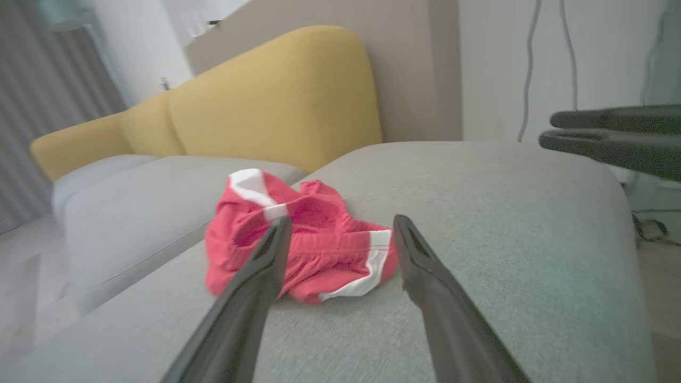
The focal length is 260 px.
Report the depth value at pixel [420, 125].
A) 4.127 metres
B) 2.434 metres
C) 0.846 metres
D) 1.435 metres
C)
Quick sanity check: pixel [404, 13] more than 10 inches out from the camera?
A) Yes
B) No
A)
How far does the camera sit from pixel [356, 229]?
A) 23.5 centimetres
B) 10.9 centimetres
A)
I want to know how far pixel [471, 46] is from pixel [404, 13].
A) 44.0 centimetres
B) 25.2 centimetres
B)
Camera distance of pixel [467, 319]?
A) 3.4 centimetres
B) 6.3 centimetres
B)
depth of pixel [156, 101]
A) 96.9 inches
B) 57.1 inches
B)
